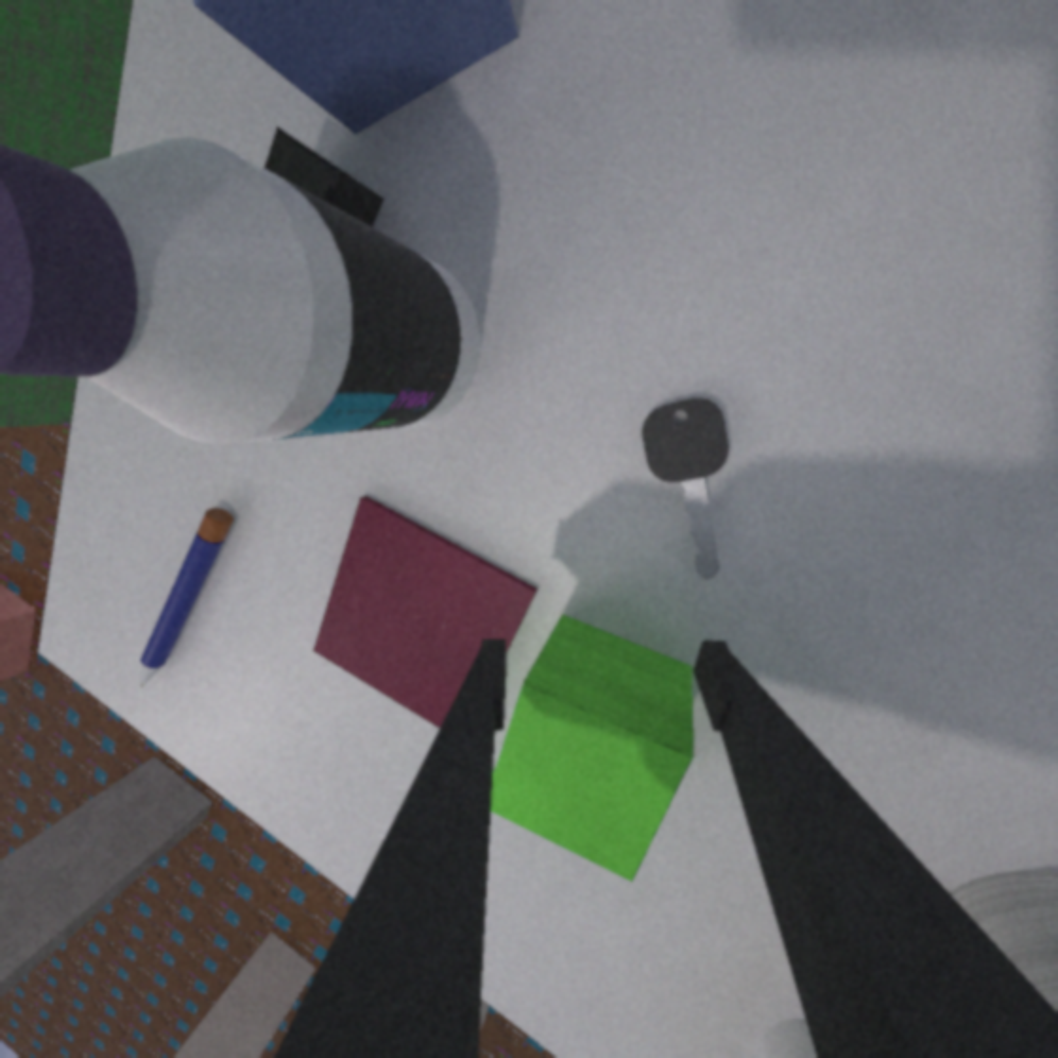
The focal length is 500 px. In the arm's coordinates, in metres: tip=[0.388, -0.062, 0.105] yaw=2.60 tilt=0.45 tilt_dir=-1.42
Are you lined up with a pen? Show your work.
Pen: pixel (186, 590)
Where the gripper would land: (620, 595)
Gap right in the image ~ -0.189 m
Gap up in the image ~ -0.018 m
Image right, in the arm's axes = (cos(yaw), sin(yaw)) = (cos(2.60), sin(2.60)) = (-0.857, 0.516)
Image up, in the arm's axes = (-sin(yaw), cos(yaw)) = (-0.516, -0.857)
Move = gap right * image right + gap up * image up = -0.189 * (-0.857, 0.516) + (-0.018) * (-0.516, -0.857) = (0.171, -0.082) m
Goal = tip + move = (0.388, -0.062) + (0.171, -0.082) = (0.559, -0.144) m
Length of the move = sqrt(0.171**2 + (-0.082)**2) = 0.190 m
Lined up (within 0.02 m)? 0.190 >= 0.02, so no
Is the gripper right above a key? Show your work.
Key: pixel (690, 463)
Where the gripper would land: (620, 595)
Gap right in the image ~ 0.018 m
Gap up in the image ~ 0.047 m
Image right, in the arm's axes = (cos(yaw), sin(yaw)) = (cos(2.60), sin(2.60)) = (-0.857, 0.516)
Image up, in the arm's axes = (-sin(yaw), cos(yaw)) = (-0.516, -0.857)
Move = gap right * image right + gap up * image up = 0.018 * (-0.857, 0.516) + 0.047 * (-0.516, -0.857) = (-0.040, -0.031) m
Goal = tip + move = (0.388, -0.062) + (-0.040, -0.031) = (0.348, -0.093) m
Length of the move = sqrt((-0.040)**2 + (-0.031)**2) = 0.051 m
Lined up (within 0.02 m)? 0.051 >= 0.02, so no
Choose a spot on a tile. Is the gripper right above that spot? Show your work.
Tile: pixel (414, 611)
Where the gripper would land: (620, 595)
Gap right in the image ~ -0.079 m
Gap up in the image ~ -0.015 m
Image right, in the arm's axes = (cos(yaw), sin(yaw)) = (cos(2.60), sin(2.60)) = (-0.857, 0.516)
Image up, in the arm's axes = (-sin(yaw), cos(yaw)) = (-0.516, -0.857)
Move = gap right * image right + gap up * image up = -0.079 * (-0.857, 0.516) + (-0.015) * (-0.516, -0.857) = (0.075, -0.028) m
Goal = tip + move = (0.388, -0.062) + (0.075, -0.028) = (0.463, -0.090) m
Length of the move = sqrt(0.075**2 + (-0.028)**2) = 0.080 m
Lined up (within 0.02 m)? 0.080 >= 0.02, so no
